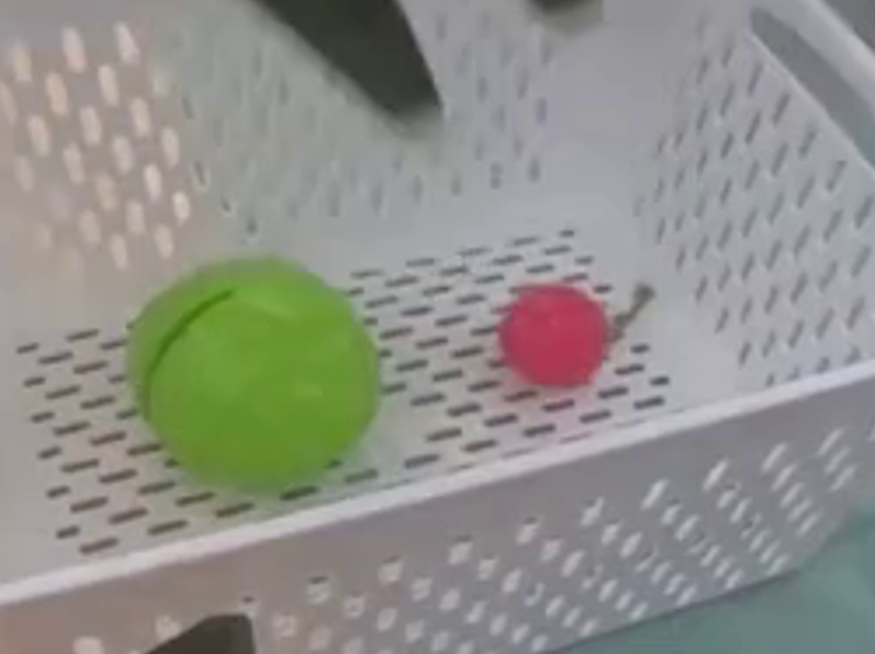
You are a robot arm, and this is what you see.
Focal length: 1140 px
the green ball, width
A: 46 mm
B: 12 mm
C: 19 mm
D: 30 mm

A

Find the true width of the red fruit @ (551, 323).
A: 39 mm
B: 25 mm

B

I'm trying to figure out if the green ball or the red fruit @ (551, 323) is closer to the camera. Which?
A: the green ball
B: the red fruit

A

